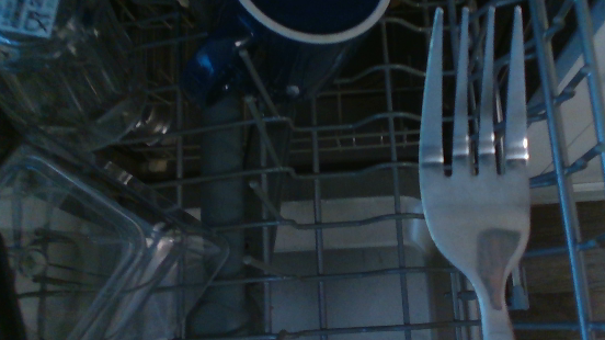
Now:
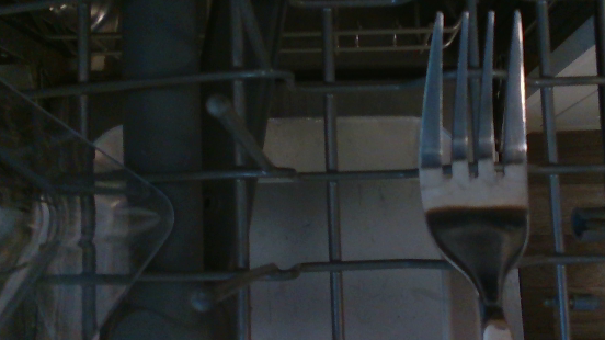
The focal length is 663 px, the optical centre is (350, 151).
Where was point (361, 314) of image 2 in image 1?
out of view
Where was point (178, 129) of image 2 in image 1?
[230, 202]
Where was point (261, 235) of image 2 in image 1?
[286, 291]
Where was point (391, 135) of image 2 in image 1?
[388, 209]
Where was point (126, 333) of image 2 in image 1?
[202, 316]
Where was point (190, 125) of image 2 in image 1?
[236, 199]
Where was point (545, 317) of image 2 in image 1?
out of view
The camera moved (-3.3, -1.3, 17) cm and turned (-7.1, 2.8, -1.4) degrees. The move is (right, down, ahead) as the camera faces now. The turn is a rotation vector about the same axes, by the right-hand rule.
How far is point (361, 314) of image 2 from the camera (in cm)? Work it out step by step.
Match in image 1: out of view, so can't triangulate
Estimated depth ≈ 59.3 cm
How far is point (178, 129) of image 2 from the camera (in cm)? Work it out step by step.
Match in image 1: (230, 202)
Lens distortion: small
With the camera's turn undone = (230, 202) rotated by (7.1, -2.8, 1.4) degrees = (196, 116)
Disparity in x = 196 − 178 = 18 px
Pixels from centre = 196 − 350 = -154 px
Depth = (focal length × move right − pixels from centre × move ahead) / disparity = (663 × (-3.3) − (-154) × 17) / 18 = (-2187.9 − (-2618)) / 18 = 430.1 / 18 = 23.9 cm
